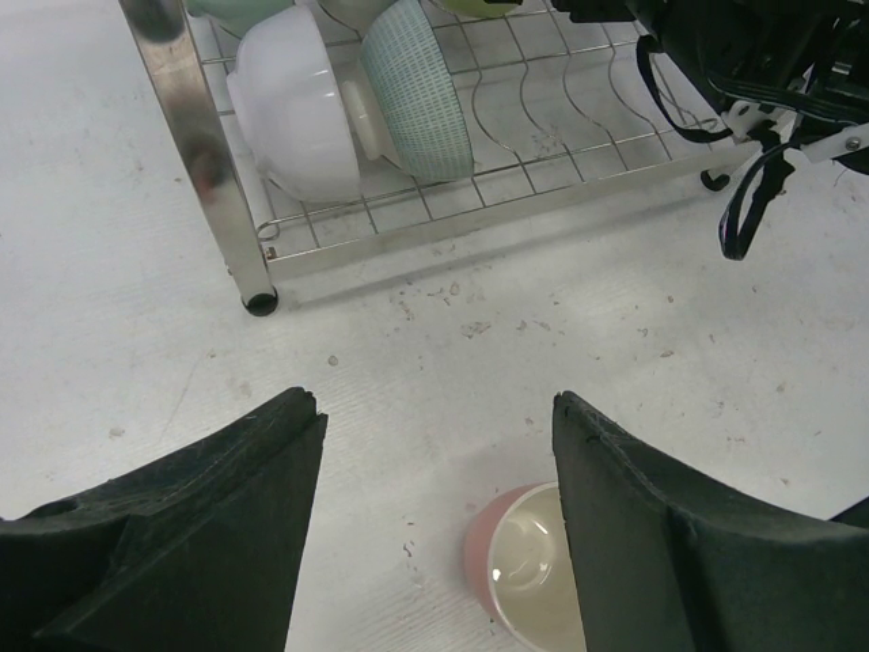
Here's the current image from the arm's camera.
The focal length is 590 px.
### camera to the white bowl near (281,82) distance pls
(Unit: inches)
~11.4 in

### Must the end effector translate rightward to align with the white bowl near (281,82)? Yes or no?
no

